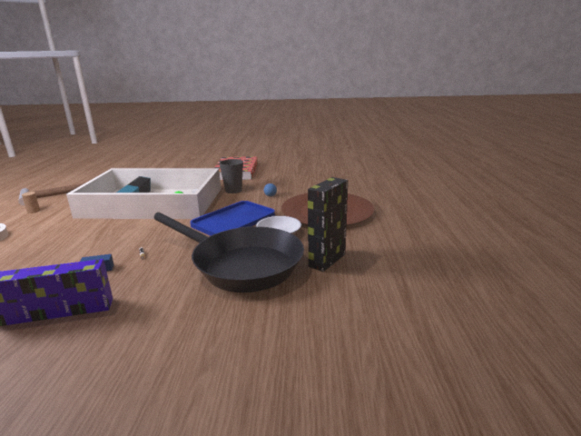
Of the spot at pixel (x=103, y=216) and the pan seen at (x=242, y=255), the one sitting further away is the spot at pixel (x=103, y=216).
The estimated depth of the tray seen at (x=231, y=217) from the camera is 111 centimeters.
Measured from the camera, the bowl seen at (x=280, y=223) is 105 centimeters away.
The box seen at (x=327, y=222) sits 80 centimeters from the camera.
